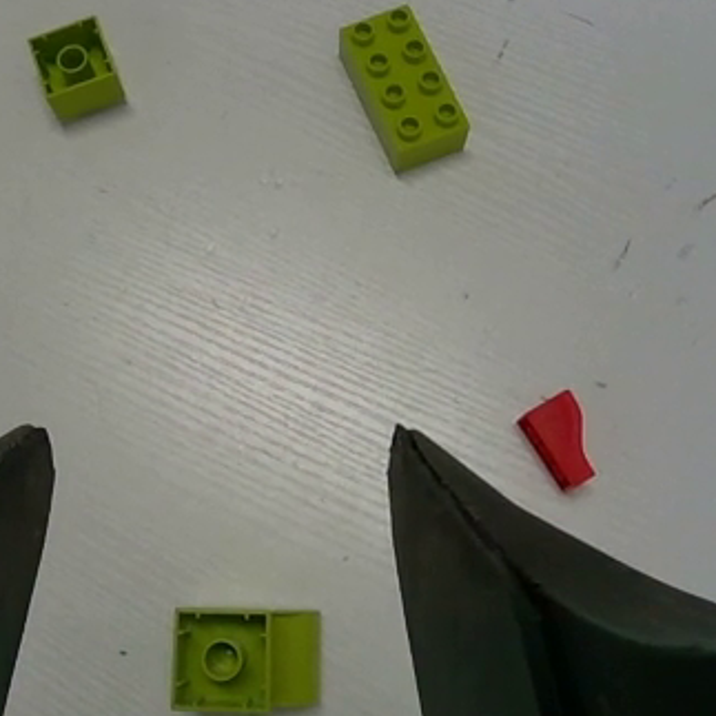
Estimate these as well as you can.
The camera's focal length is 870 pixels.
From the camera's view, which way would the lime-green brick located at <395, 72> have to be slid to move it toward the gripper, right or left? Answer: left
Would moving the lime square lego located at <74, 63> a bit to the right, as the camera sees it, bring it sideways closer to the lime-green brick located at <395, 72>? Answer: yes
